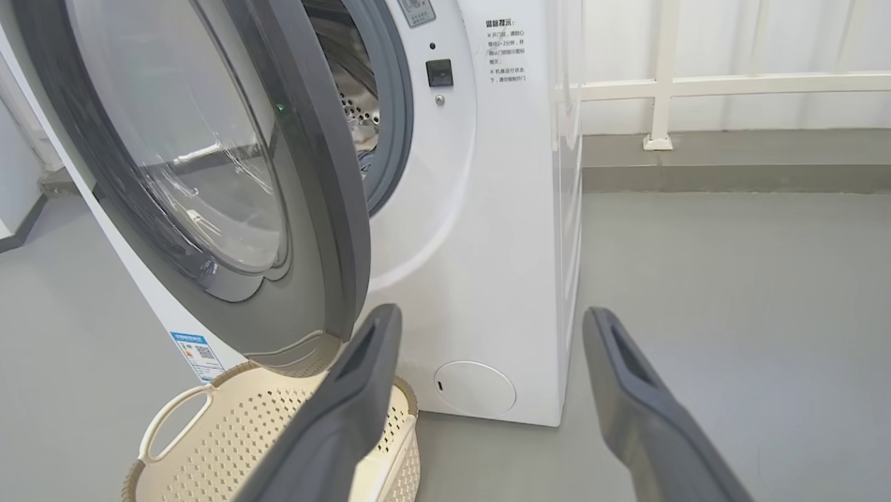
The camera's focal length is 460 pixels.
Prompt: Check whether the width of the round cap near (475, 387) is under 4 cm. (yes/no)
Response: No

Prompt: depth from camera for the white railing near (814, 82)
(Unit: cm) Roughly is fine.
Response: 101 cm

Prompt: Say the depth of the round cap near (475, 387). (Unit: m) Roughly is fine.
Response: 0.56 m

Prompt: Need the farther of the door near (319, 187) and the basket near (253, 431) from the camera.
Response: The basket

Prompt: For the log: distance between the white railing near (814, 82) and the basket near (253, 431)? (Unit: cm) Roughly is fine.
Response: 128 cm

